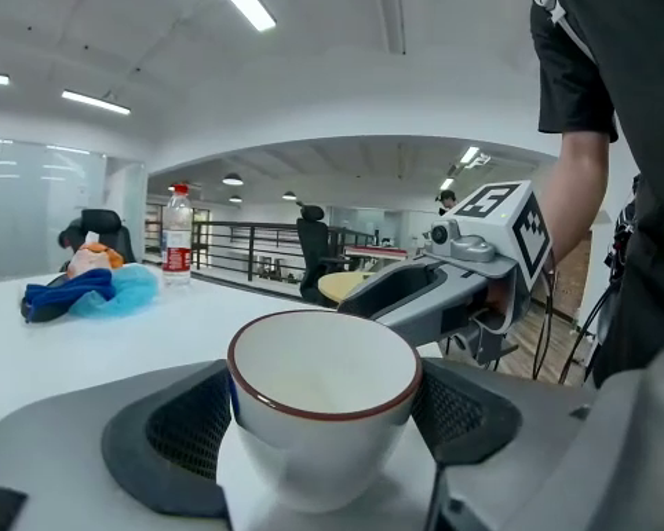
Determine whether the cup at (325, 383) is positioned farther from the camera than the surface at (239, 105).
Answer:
No
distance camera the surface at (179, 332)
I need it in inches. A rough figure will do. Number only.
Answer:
9
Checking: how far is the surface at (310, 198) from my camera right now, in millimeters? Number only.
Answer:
4877
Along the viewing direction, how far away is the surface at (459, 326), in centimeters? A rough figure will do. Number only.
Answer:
14
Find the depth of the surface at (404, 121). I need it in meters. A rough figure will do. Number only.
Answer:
2.09
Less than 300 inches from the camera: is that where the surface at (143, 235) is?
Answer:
Yes
